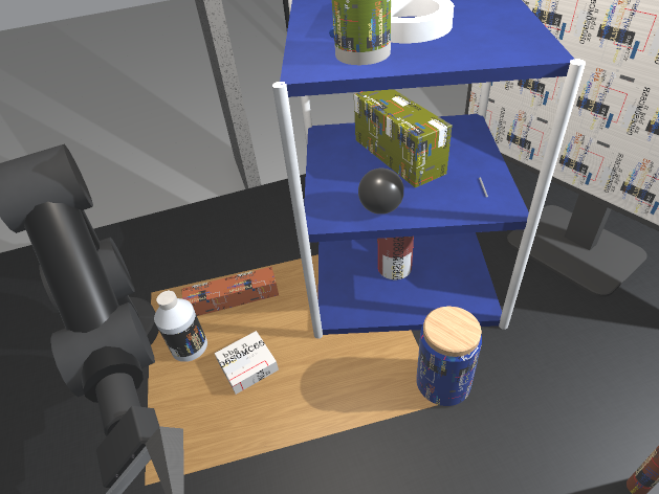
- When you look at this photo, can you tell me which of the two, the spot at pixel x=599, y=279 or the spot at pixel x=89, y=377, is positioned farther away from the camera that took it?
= spot at pixel x=599, y=279
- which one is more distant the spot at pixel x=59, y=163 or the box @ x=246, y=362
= box @ x=246, y=362
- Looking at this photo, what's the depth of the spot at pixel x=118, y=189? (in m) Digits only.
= 2.319
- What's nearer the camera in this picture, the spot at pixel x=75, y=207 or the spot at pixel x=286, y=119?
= spot at pixel x=286, y=119
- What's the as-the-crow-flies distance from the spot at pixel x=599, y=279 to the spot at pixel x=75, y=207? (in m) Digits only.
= 0.900
